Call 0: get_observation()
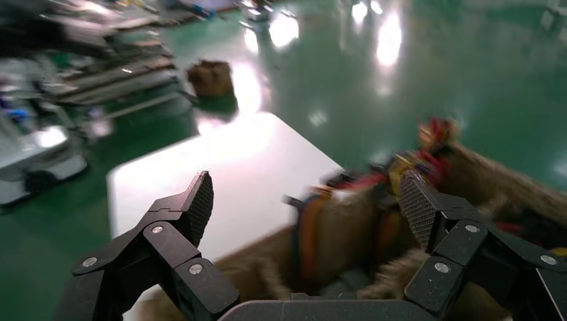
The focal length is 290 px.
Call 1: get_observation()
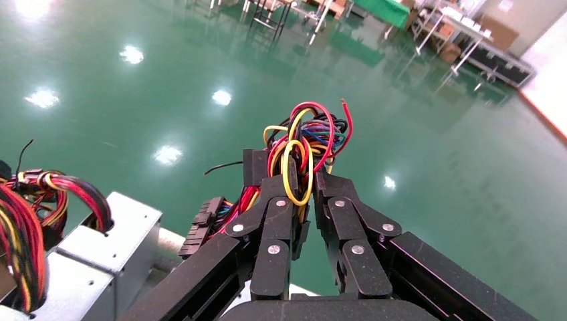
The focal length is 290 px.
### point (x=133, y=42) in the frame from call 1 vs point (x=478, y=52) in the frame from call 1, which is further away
Point (x=478, y=52) in the frame from call 1

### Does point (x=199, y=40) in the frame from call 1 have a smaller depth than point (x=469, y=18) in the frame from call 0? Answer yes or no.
Yes

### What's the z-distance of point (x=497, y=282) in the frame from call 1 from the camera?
About 1.76 meters

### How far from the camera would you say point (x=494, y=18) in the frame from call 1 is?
About 5.04 meters

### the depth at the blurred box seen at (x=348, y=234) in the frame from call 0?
About 0.33 meters

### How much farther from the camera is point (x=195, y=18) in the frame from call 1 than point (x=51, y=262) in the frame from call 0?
1.48 meters

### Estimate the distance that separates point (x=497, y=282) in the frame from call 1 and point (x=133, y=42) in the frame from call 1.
About 3.02 meters

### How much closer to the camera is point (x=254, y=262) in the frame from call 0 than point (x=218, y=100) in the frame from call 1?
1.85 meters

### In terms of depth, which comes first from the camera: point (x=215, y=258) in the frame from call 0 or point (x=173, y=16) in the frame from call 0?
Point (x=215, y=258) in the frame from call 0

